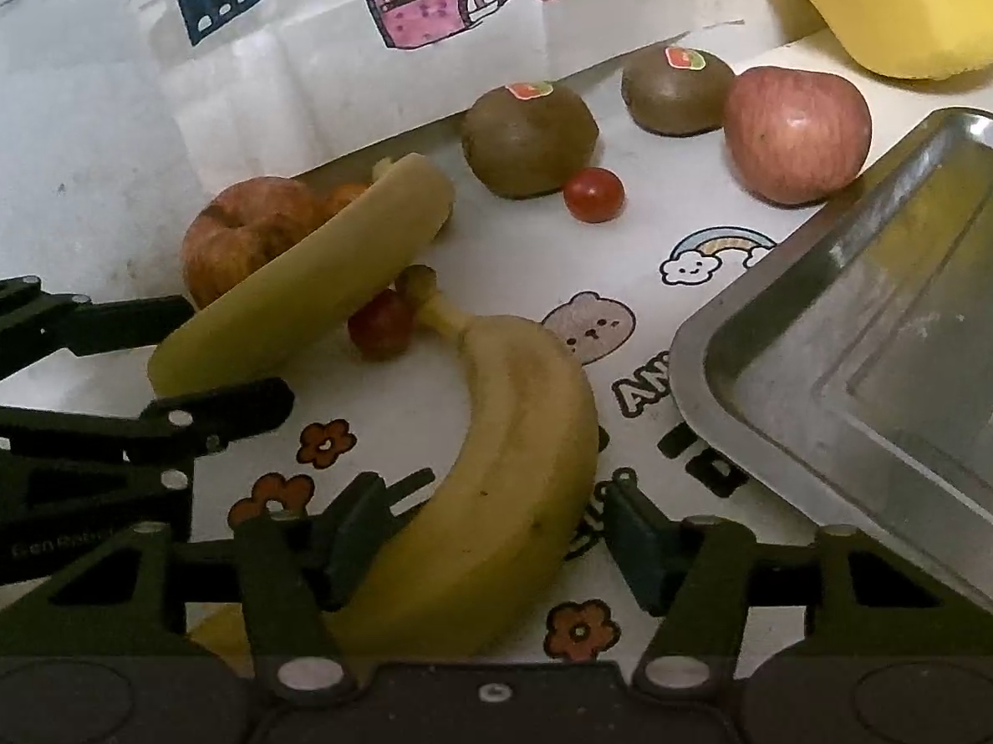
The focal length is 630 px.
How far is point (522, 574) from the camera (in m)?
0.122
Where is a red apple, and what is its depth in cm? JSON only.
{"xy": [798, 136], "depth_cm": 21.8}
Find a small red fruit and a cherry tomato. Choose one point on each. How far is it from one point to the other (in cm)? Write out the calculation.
Small red fruit: pixel (384, 324), depth ≈ 22.2 cm
Cherry tomato: pixel (593, 194), depth ≈ 26.1 cm
Offset across the image ≈ 9.9 cm
Depth offset = 26.1 - 22.2 = 3.9 cm
Straight-line distance = √(offset across the image² + depth offset²) = √(9.9² + 3.9²) = 10.6 cm
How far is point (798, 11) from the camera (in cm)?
39.3
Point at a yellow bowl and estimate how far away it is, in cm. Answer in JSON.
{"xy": [932, 2], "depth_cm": 24.7}
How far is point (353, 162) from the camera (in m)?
0.284
